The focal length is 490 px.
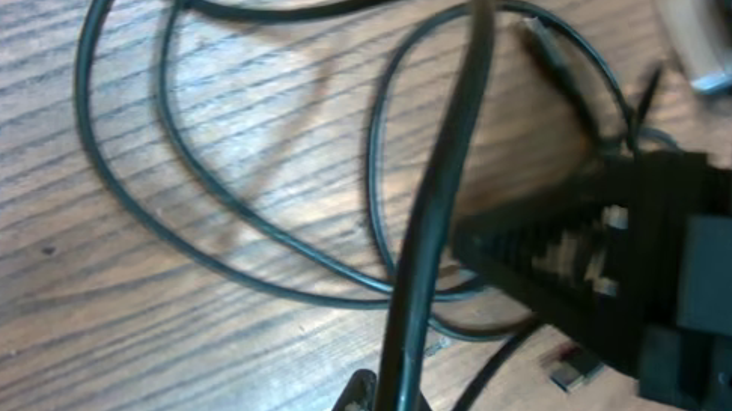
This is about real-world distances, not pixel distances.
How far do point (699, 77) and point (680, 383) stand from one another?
8.9 cm

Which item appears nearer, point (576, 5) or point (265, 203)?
point (265, 203)

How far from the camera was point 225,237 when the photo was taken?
0.595 feet

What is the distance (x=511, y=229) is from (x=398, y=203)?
0.052 meters

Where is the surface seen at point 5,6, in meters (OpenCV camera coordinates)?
(-0.110, -0.060, 0.155)

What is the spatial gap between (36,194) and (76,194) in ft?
0.035

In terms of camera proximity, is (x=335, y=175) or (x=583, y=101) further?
(x=583, y=101)

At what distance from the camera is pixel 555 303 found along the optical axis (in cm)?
15.4

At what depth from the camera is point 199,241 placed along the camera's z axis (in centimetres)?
17.8

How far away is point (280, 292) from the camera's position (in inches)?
7.46

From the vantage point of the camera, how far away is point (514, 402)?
23.4cm

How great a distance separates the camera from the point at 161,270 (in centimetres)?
17.4

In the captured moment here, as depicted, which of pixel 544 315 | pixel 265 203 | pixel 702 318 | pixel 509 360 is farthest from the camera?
pixel 509 360

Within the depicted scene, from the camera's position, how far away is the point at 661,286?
13.0cm

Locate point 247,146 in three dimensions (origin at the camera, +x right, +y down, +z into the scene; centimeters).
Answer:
(-4.3, -2.1, 18.3)

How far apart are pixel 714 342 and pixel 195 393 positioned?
164mm

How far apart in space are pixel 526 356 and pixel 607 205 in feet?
0.378

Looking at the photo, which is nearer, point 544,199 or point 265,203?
point 544,199

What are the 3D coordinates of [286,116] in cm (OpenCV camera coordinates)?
(-3.0, -3.3, 18.8)

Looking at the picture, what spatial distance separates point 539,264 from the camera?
0.167 m

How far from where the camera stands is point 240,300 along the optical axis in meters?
0.184

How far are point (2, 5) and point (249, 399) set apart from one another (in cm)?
15.4

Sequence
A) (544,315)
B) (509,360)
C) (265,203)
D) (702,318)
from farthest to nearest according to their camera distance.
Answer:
(509,360) → (265,203) → (544,315) → (702,318)
